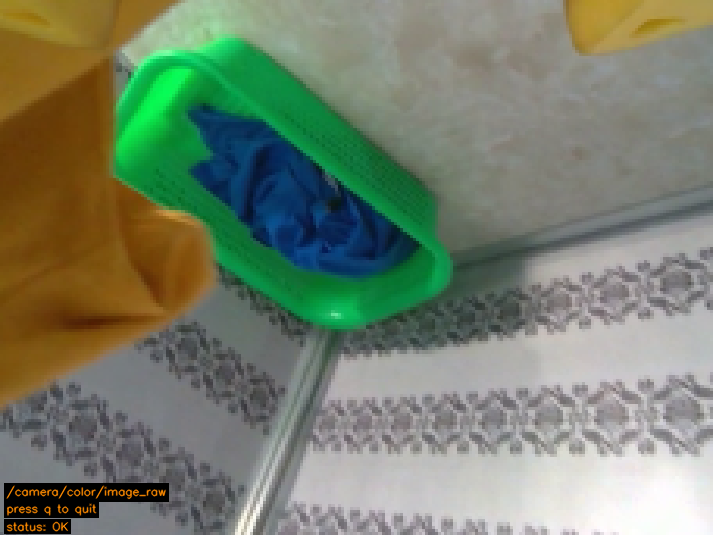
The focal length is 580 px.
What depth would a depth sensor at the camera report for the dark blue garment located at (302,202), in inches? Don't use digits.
twenty-five inches
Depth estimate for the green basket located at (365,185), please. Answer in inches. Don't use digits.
twenty-two inches
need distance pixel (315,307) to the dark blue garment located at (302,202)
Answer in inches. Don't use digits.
seven inches
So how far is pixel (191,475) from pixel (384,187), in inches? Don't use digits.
fifteen inches
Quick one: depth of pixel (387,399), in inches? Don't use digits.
twenty-eight inches
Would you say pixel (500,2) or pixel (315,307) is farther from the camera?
pixel (315,307)
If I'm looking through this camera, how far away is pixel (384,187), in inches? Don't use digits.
twenty-three inches
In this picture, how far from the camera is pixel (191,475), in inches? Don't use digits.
twenty-six inches
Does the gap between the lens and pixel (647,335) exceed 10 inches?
yes
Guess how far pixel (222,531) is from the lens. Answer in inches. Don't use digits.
twenty-seven inches
